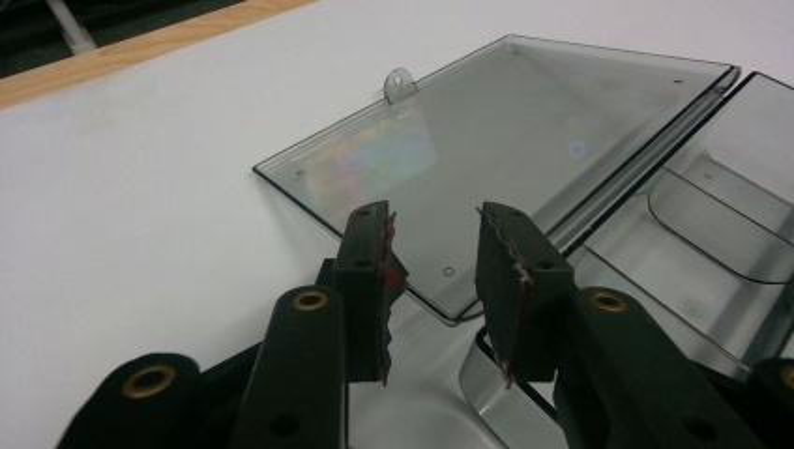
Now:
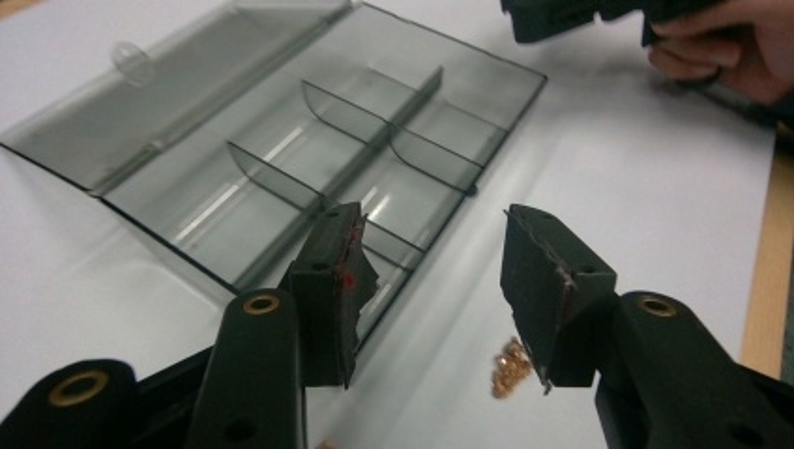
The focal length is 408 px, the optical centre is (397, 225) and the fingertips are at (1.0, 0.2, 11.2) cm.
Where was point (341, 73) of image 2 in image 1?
[687, 160]
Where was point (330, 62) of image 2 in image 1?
[690, 146]
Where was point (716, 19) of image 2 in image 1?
out of view
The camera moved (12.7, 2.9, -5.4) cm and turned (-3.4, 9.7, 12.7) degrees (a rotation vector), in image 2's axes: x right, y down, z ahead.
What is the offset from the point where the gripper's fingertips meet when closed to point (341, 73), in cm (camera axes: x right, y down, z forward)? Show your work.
Same point in image 1: (687, 160)
Lens distortion: small
Corrected for the turn = (687, 160) rotated by (3.4, -9.7, -12.7) degrees = (576, 92)
Disparity in x = 576 - 341 = 235 px
Pixels from centre = 576 - 397 = 179 px
Depth = (focal length * move right - pixels from centre * move ahead) / disparity = (408 * 12.7 - 179 * (-5.4)) / 235 = (5181.6 - (-966.6)) / 235 = 6148.2 / 235 = 26.2 cm
Right of the camera = (x - centre x) * depth / focal length = (341 - 397) * 26.2 / 408 = -3.6 cm
Down from the camera = (y - centre y) * depth / focal length = (73 - 225) * 26.2 / 408 = -9.8 cm
Offset = (right, down, depth) - fingertips = (-3.6, -9.8, 26.2) - (1.0, 0.2, 11.2) = (-4.6, -10.0, 15.0) cm
Between the fingers? no
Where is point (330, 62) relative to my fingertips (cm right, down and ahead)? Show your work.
Same point in image 1: (690, 146)
Lens distortion: small
Corrected for the turn = (690, 146) rotated by (3.4, -9.7, -12.7) degrees = (576, 79)
Disparity in x = 576 - 330 = 246 px
Pixels from centre = 576 - 397 = 179 px
Depth = (focal length * move right - pixels from centre * move ahead) / disparity = (408 * 12.7 - 179 * (-5.4)) / 246 = (5181.6 - (-966.6)) / 246 = 6148.2 / 246 = 25.0 cm
Right of the camera = (x - centre x) * depth / focal length = (330 - 397) * 25.0 / 408 = -4.1 cm
Down from the camera = (y - centre y) * depth / focal length = (62 - 225) * 25.0 / 408 = -10.0 cm
Offset = (right, down, depth) - fingertips = (-4.1, -10.0, 25.0) - (1.0, 0.2, 11.2) = (-5.1, -10.2, 13.8) cm
Between the fingers? no
